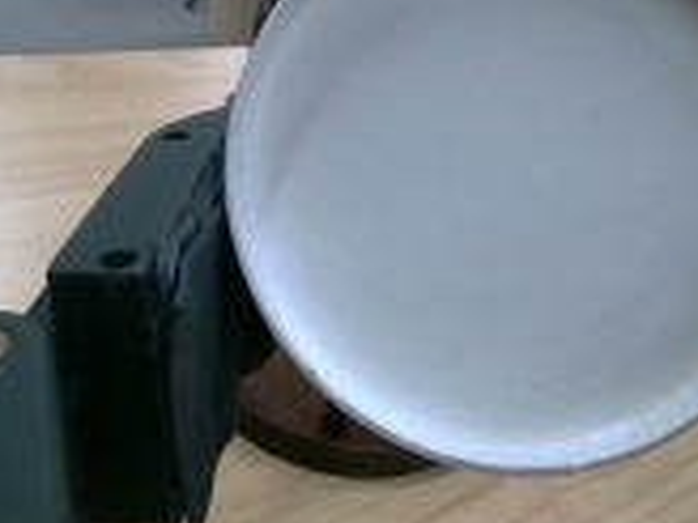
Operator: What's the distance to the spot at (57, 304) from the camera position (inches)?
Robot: about 3.0 inches
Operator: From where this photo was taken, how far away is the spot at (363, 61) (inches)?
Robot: about 3.6 inches
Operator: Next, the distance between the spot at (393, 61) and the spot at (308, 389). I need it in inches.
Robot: about 8.5 inches
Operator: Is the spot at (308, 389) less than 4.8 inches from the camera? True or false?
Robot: false
